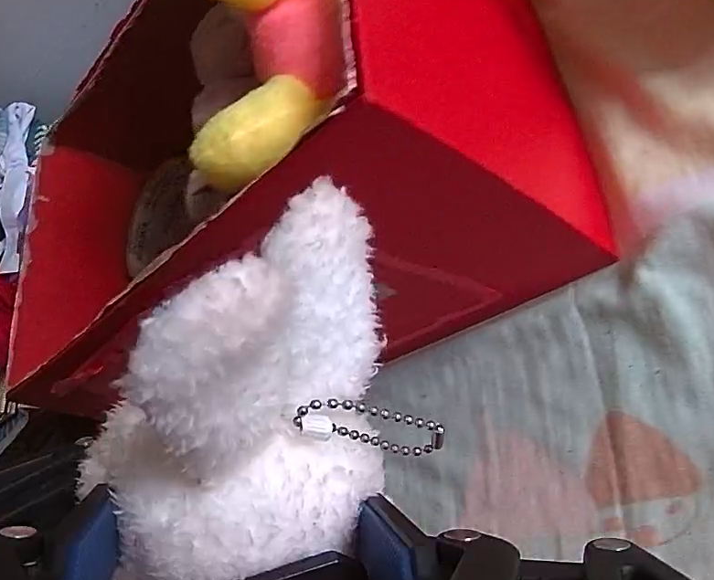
[request] farther from camera: the bunny at pixel (x=241, y=384) than the box at pixel (x=470, y=110)? Return JSON.
[reply] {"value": false}
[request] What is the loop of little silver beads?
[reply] It's a metal ball chain, like the kind used for a keychain.
[request] How far back from the lens is pixel (x=343, y=378)? Measure in millimeters. No need to be exact. Return JSON.
[reply] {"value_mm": 149}
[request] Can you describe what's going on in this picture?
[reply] A gripper with dark jaws and blue pads is holding a fluffy white plush toy that has a ball chain attached. Behind it is an open red box with more soft toys inside, including a yellow and pink one. The box rests on a pale patterned cloth.
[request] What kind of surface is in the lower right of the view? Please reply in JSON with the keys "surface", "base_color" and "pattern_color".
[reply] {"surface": "patterned cloth", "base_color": "pale grey-green", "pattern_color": "orange-pink"}
[request] Estimate the distance that separates the box at pixel (x=470, y=110) and the bunny at pixel (x=241, y=384). Measure in millimeters. No need to be exact. Return JSON.
[reply] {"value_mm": 108}
